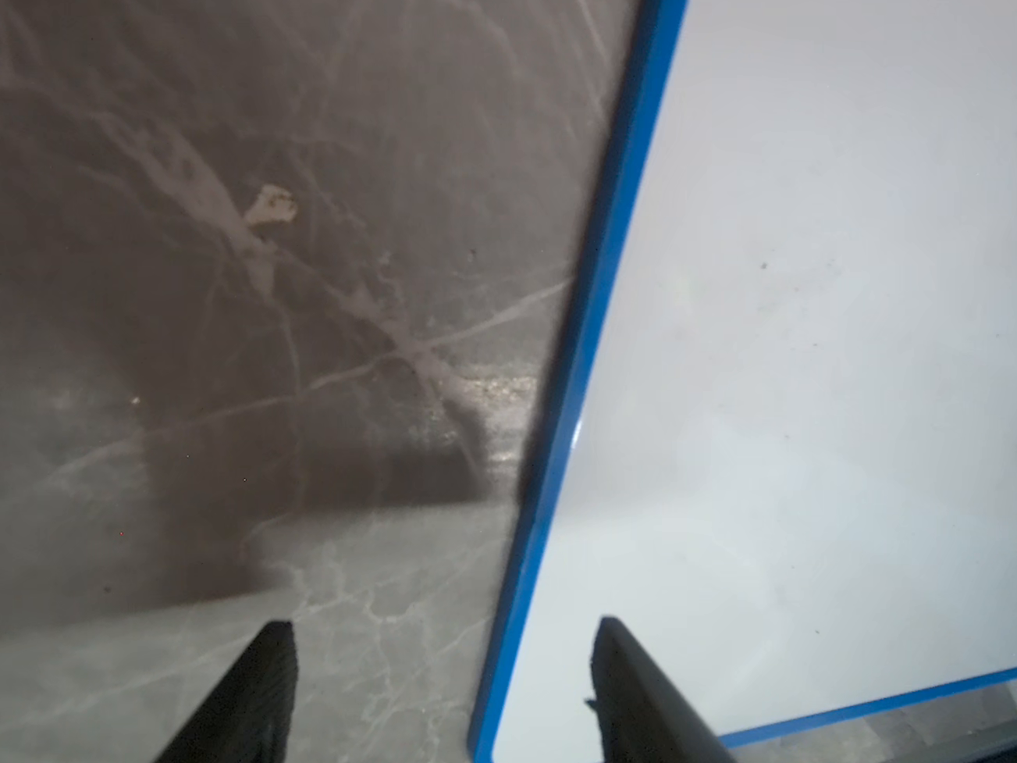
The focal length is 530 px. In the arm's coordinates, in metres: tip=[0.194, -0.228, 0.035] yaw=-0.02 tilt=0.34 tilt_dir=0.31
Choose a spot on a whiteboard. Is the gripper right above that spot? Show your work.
Whiteboard: pixel (896, 286)
Spot straight below the gripper: (414, 559)
Offset right in the image ≈ 0.124 m
Offset up in the image ≈ 0.048 m
Image right, in the arm's axes = (cos(yaw), sin(yaw)) = (cos(-0.02), sin(-0.02)) = (1.000, -0.020)
Image up, in the arm's axes = (-sin(yaw), cos(yaw)) = (0.020, 1.000)
Move = offset right × image right + offset up × image up = 0.124 × (1.000, -0.020) + 0.048 × (0.020, 1.000) = (0.125, 0.046) m
New position = tip + move = (0.194, -0.228) + (0.125, 0.046) = (0.319, -0.182) m
Distance to move = √(0.125² + 0.046²) = 0.133 m
Lined up (within 0.02 m)? 0.133 ≥ 0.02, so no
